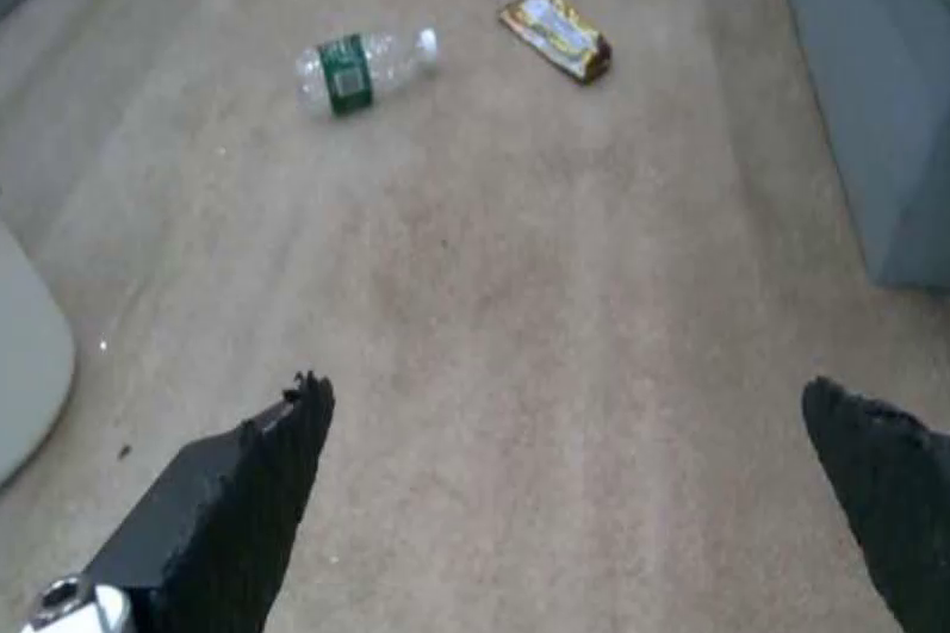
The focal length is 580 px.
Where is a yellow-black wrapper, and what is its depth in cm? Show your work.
Position in the image: (556, 35)
Edges: (541, 55), (576, 11)
Apparent size = √((576 − 541)² + (55 − 11)²) = 56 px
Physical size ≈ 7.6 cm
Distance from the camera = focal length × physical size / apparent size = 580 × 7.6 / 56 = 78.7 cm
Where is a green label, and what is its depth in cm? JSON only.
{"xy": [361, 67], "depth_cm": 69.5}
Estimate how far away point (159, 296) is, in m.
0.594
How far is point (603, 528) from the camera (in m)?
0.434
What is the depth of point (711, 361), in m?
0.501
